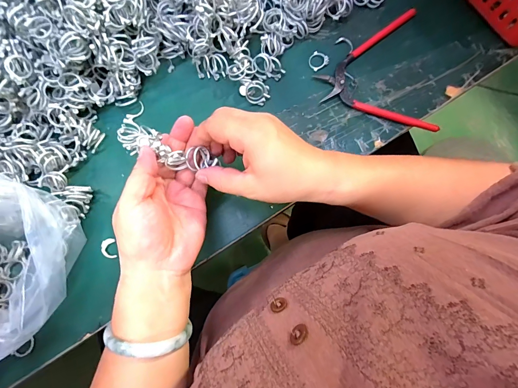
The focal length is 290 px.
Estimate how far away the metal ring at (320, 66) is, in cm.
35.2
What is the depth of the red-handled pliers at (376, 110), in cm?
34.4
